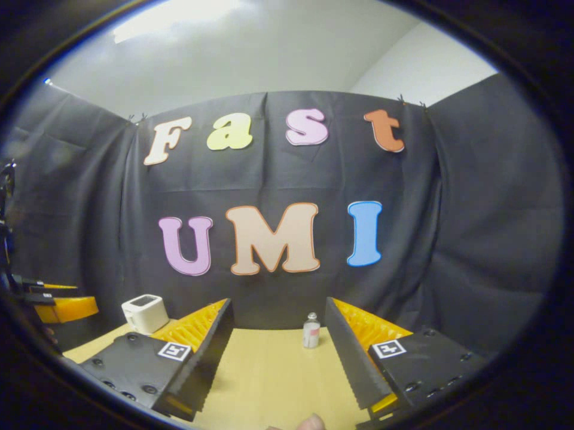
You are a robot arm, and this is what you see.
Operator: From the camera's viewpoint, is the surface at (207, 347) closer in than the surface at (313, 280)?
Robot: Yes
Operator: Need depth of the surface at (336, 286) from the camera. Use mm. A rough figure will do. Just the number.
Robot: 784
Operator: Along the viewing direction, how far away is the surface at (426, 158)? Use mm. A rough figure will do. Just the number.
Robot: 835
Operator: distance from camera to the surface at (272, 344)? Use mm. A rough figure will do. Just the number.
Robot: 623
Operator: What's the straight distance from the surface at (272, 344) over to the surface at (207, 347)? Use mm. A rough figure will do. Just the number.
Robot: 769
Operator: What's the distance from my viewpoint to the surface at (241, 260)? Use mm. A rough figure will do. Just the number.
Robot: 784
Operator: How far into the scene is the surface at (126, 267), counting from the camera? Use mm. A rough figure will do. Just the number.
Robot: 756
